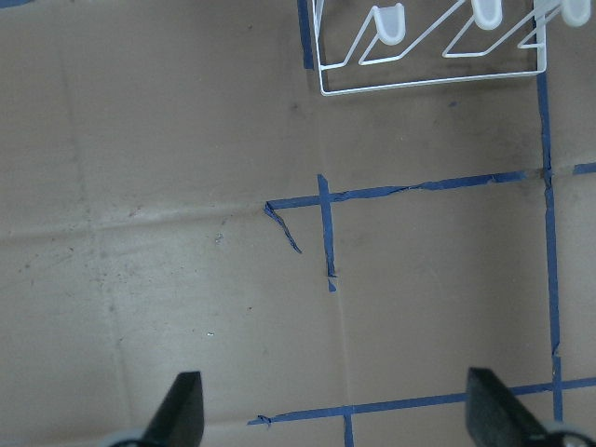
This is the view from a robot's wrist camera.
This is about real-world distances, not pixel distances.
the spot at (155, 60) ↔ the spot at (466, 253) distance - 15.2 in
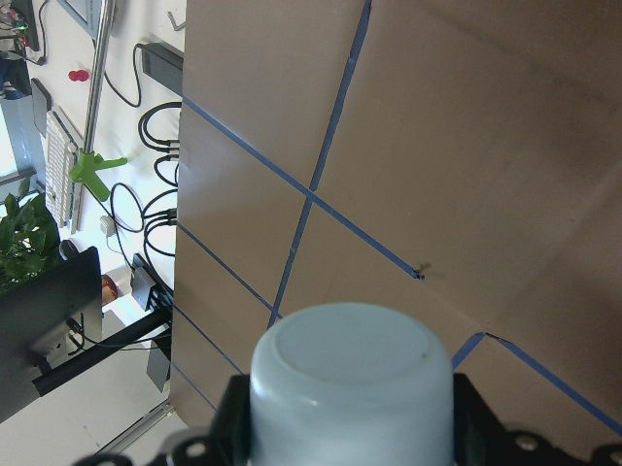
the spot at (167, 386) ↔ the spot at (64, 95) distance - 30.5 in
